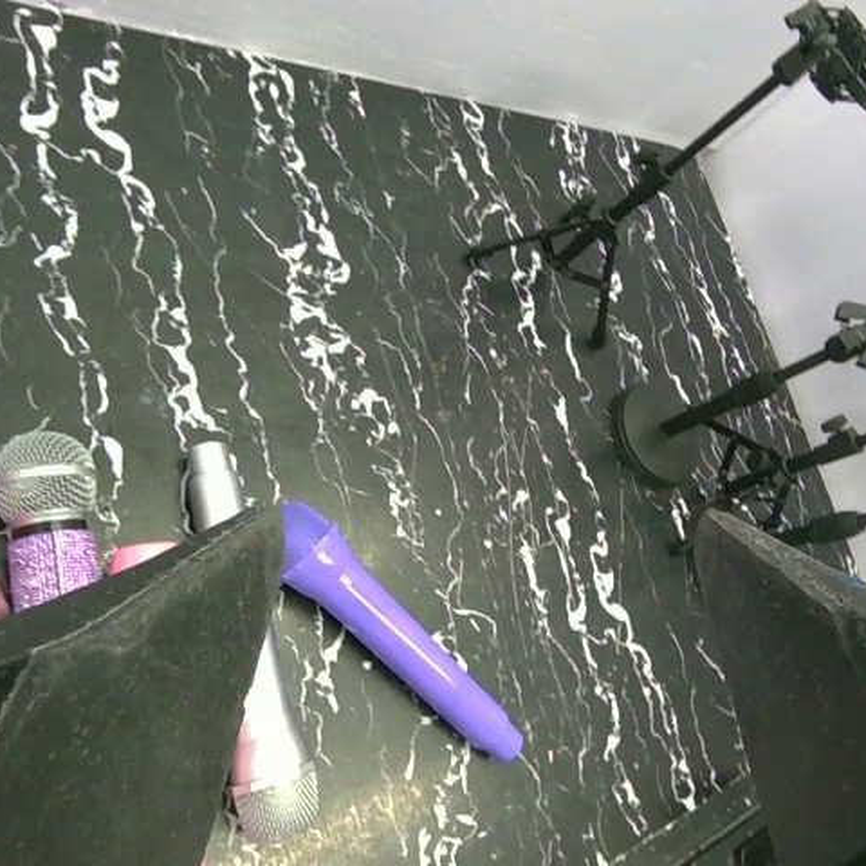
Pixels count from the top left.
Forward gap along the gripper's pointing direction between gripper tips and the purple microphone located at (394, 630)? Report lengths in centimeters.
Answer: About 11.7 cm
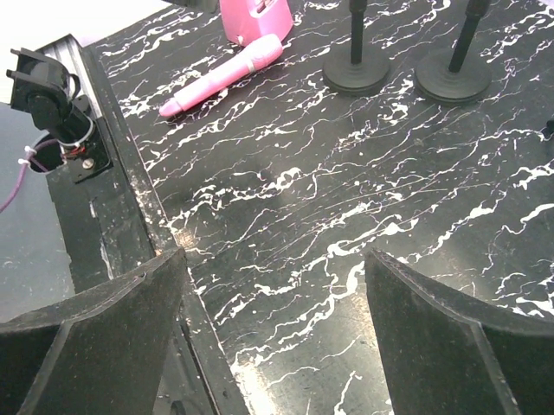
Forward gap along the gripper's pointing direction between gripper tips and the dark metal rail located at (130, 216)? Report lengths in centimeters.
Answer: About 24.3 cm
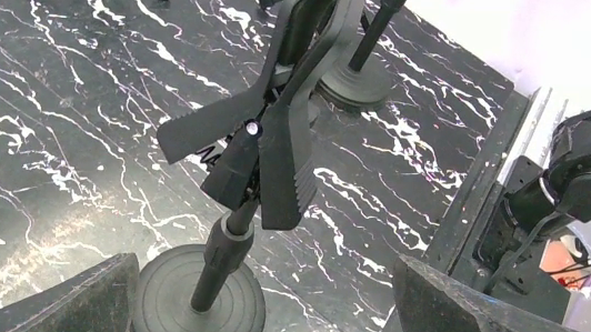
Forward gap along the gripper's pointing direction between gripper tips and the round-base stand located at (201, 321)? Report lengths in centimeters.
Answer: About 6.8 cm
